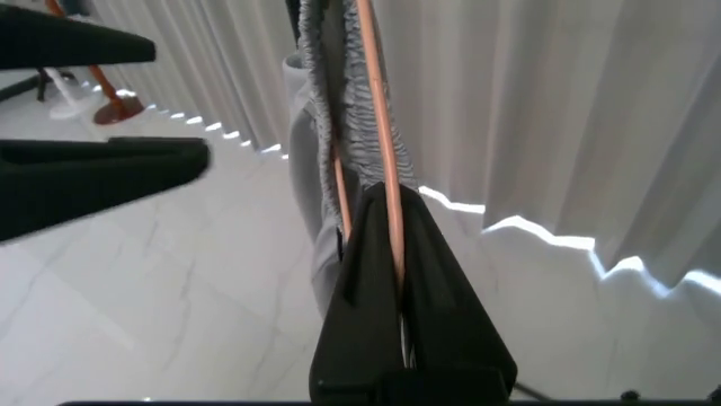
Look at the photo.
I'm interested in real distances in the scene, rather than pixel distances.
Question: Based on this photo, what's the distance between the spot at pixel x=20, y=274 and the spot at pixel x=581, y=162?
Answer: About 92.6in.

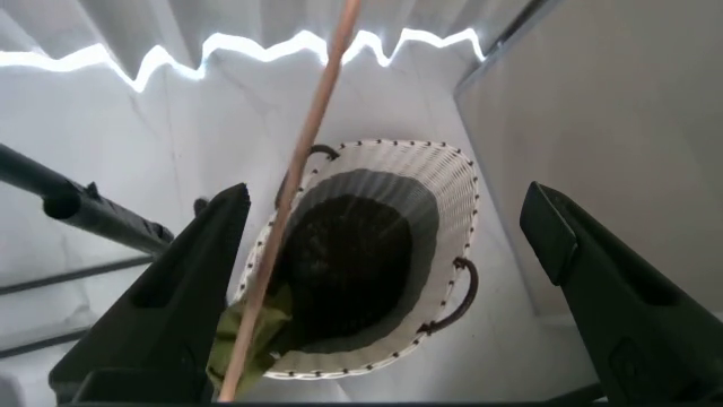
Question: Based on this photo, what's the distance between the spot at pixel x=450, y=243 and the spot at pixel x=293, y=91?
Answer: About 28.8in.

